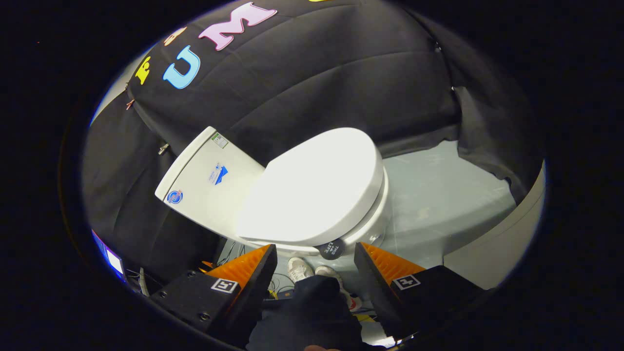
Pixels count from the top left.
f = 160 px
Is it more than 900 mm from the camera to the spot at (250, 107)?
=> no
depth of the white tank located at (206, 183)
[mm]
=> around 429 mm
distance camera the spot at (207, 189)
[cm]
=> around 42.5 cm
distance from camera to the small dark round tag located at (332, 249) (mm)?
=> around 239 mm
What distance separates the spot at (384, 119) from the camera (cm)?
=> around 62.8 cm
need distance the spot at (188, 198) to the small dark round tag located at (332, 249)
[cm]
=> around 43.6 cm
